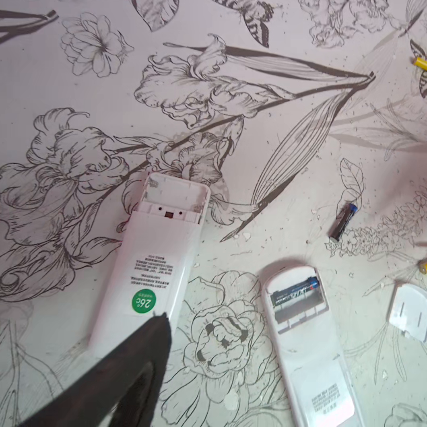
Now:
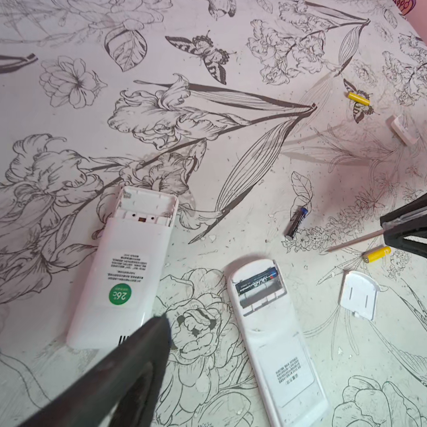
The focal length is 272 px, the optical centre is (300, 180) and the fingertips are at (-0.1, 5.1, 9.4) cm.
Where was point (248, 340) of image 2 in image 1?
[282, 360]
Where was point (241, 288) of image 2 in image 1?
[277, 300]
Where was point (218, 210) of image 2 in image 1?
[254, 203]
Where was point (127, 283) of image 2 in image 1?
[151, 289]
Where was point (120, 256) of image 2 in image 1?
[145, 258]
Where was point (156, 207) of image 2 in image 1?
[185, 199]
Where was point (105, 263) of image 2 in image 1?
[128, 265]
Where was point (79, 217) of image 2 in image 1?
[103, 206]
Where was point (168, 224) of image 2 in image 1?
[198, 220]
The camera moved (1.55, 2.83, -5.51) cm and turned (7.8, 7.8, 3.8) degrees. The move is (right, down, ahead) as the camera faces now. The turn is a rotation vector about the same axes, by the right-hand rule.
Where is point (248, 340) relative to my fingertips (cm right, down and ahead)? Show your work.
In image 1: (282, 360)
Lens distortion: small
Without the rotation = (282, 360) rotated by (-7.8, -7.8, -3.8) degrees = (255, 425)
Disparity in y = 425 − 340 = 85 px
Pixels from centre = 425 − 180 = 245 px
Depth = (focal length × move down − pixels from centre × move ahead) ÷ disparity = (272 × 2.83 − 245 × (-5.51)) ÷ 85 = (769.76 − (-1349.95)) ÷ 85 = 2119.71 ÷ 85 = 24.9 cm
Right of the camera ≈ -4.8 cm
Down from the camera ≈ 13.8 cm
Offset = (right, down, depth) − fingertips = (-4.8, 13.8, 24.9) − (-0.1, 5.1, 9.4) = (-4.7, 8.7, 15.5) cm
Between the fingers? no
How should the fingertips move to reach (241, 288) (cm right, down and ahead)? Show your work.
In image 1: (277, 300)
Lens distortion: small
Without the rotation = (277, 300) rotated by (-7.8, -7.8, -3.8) degrees = (246, 353)
Disparity in y = 353 − 288 = 65 px
Pixels from centre = 353 − 180 = 173 px
Depth = (focal length × move down − pixels from centre × move ahead) ÷ disparity = (272 × 2.83 − 173 × (-5.51)) ÷ 65 = (769.76 − (-953.23)) ÷ 65 = 1722.99 ÷ 65 = 26.5 cm
Right of the camera ≈ -5.8 cm
Down from the camera ≈ 9.9 cm
Offset = (right, down, depth) − fingertips = (-5.8, 9.9, 26.5) − (-0.1, 5.1, 9.4) = (-5.7, 4.8, 17.1) cm
Between the fingers? no
